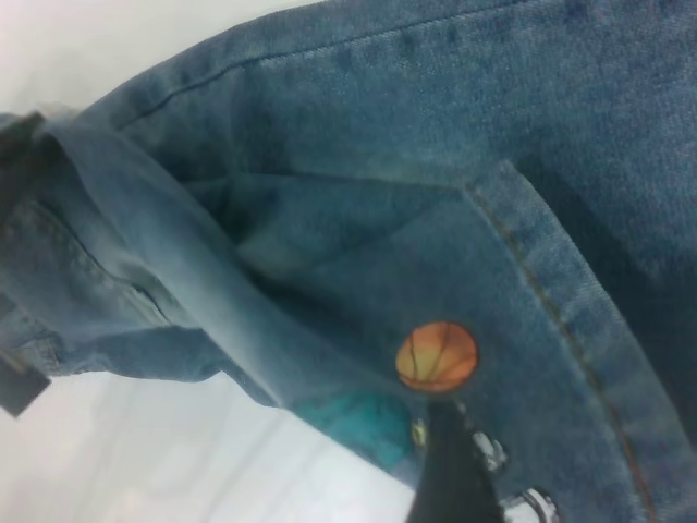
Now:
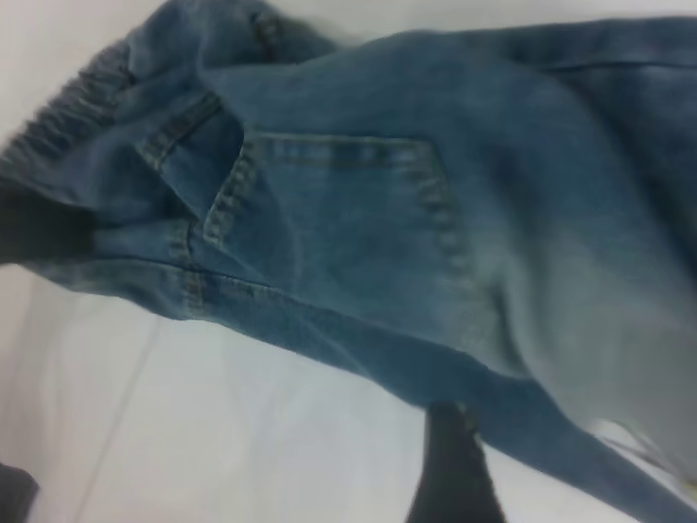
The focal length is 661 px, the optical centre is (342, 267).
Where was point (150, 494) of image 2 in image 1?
out of view
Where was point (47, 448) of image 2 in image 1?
out of view
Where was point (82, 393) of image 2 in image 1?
out of view
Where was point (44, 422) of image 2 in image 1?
out of view
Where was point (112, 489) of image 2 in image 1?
out of view
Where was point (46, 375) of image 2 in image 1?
out of view
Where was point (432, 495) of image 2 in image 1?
on the gripper
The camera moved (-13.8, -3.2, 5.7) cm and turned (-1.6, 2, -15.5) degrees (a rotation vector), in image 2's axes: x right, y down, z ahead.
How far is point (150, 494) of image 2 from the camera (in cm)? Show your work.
In image 1: out of view, so can't triangulate
Estimated depth: about 42.1 cm
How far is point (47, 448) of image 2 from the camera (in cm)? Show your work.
In image 1: out of view, so can't triangulate
Estimated depth: about 48.3 cm
